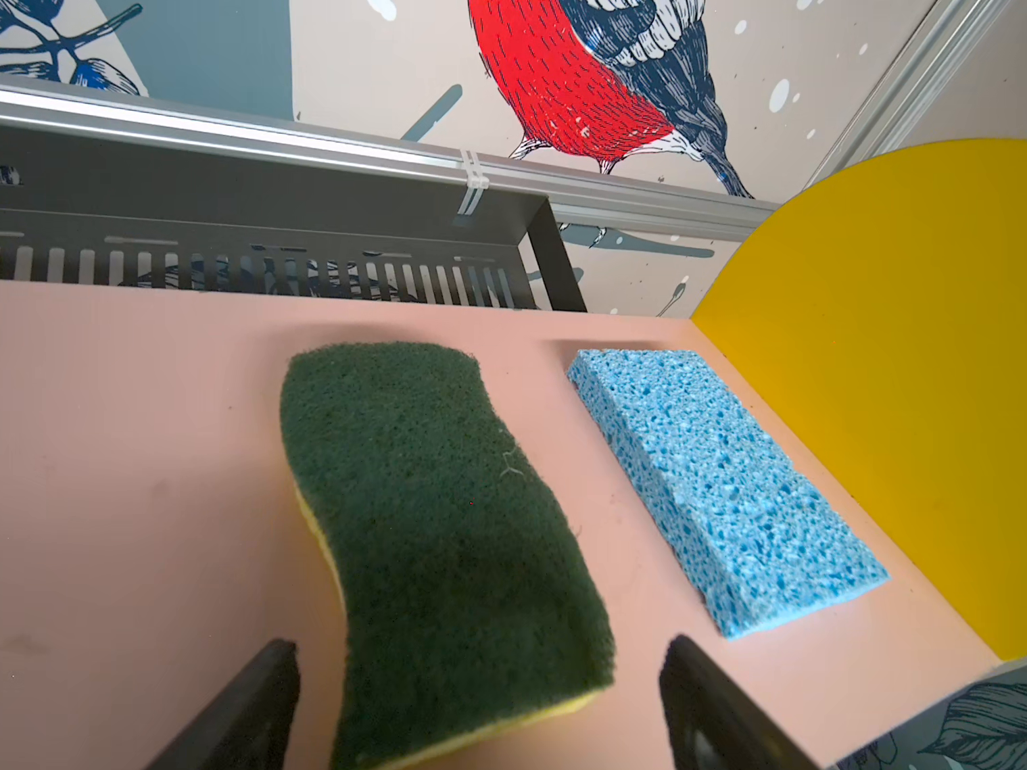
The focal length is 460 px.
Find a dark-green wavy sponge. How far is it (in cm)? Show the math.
Pixel: (434, 526)
Endpoints: (422, 343), (475, 741)
Size in the image = √((475 − 422)² + (741 − 343)²) = 402 px
Real size ≈ 10.9 cm
Distance = focal length × real size / size in the image = 460 × 10.9 / 402 = 12.5 cm
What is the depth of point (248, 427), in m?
0.151
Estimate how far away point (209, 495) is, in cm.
13.2
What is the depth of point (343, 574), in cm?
10.4
